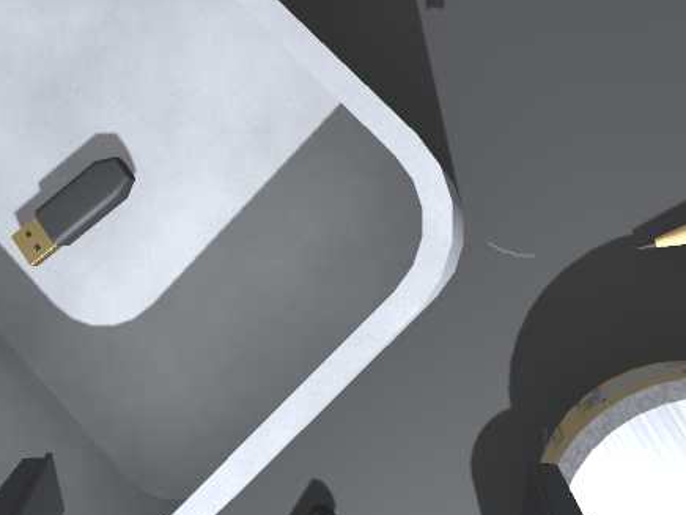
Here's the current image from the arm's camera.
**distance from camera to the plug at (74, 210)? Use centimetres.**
About 23.7 cm.

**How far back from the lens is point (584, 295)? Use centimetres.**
About 21.8 cm.

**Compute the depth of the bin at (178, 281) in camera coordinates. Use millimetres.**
About 240 mm.

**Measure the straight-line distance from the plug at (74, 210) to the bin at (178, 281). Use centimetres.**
About 3.9 cm.

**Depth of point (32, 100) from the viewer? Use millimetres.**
About 250 mm.

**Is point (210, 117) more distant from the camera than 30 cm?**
No.

